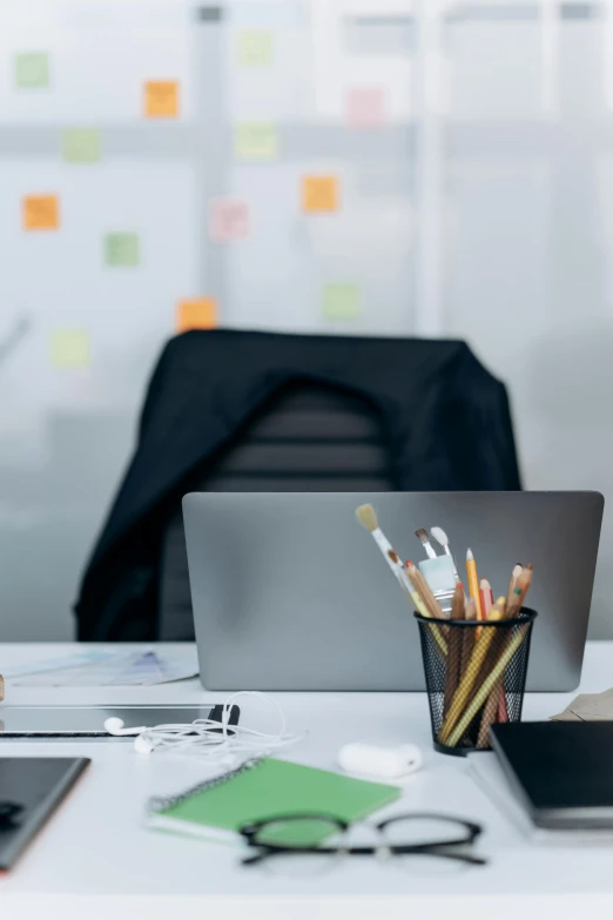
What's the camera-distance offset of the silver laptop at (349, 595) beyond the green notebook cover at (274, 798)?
24.2 cm.
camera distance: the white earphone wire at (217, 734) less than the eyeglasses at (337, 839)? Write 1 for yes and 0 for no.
0
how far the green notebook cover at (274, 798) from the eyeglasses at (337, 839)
6.9 cm.
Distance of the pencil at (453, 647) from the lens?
108.6 cm.
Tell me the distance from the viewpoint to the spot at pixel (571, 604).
121.9 cm.
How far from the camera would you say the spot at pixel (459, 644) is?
108.4 cm.
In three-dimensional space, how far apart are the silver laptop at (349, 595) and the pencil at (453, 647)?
15.9 cm.
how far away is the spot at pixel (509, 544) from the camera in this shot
121.4 cm.
